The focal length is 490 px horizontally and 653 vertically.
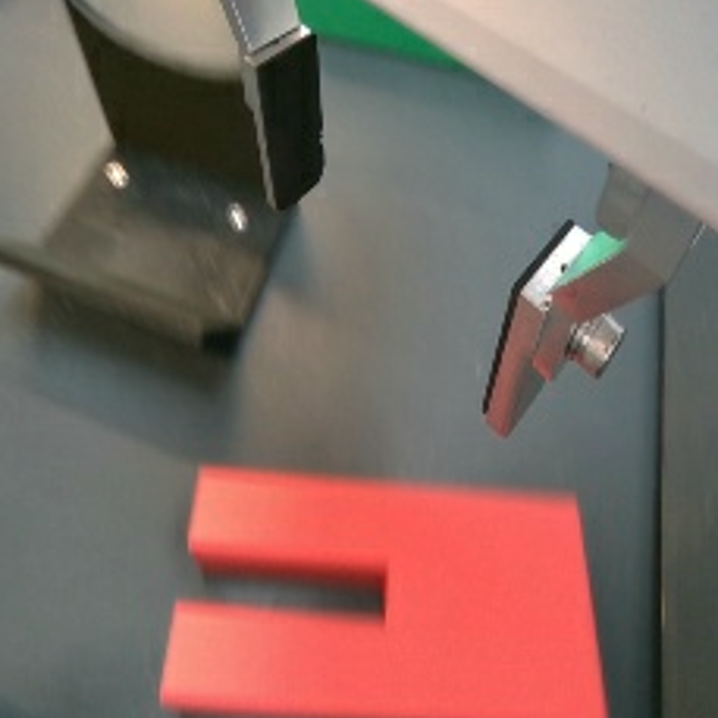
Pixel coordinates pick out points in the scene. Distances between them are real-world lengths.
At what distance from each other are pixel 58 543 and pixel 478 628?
173 millimetres

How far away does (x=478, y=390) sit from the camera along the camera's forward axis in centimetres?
24.1

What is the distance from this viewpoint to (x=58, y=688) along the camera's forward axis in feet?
0.599

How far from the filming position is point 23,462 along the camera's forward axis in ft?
0.722

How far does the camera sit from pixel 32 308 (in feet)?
0.840

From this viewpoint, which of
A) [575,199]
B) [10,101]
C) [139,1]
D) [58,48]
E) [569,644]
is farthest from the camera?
[139,1]

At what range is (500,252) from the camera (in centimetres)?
27.9

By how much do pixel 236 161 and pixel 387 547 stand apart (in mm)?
183

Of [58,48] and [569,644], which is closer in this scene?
[569,644]

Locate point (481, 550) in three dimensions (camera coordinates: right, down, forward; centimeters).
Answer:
(4.7, 5.5, 18.4)

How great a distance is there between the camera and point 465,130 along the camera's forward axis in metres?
0.324

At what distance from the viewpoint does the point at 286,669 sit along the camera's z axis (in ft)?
0.541

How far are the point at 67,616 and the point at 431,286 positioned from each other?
20.2 cm

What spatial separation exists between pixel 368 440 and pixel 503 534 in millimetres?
70

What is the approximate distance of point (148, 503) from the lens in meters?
0.214

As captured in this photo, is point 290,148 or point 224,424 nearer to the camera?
point 290,148

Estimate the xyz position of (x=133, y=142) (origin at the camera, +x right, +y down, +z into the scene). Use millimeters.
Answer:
(-134, -97, 294)

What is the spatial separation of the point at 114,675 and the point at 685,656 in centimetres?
21.6

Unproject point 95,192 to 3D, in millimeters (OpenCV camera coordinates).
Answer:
(-150, -71, 281)

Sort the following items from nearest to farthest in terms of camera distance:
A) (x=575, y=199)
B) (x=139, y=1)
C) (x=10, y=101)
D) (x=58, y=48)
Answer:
(x=575, y=199), (x=10, y=101), (x=58, y=48), (x=139, y=1)

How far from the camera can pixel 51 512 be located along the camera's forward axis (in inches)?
8.30

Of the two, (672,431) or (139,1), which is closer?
(672,431)
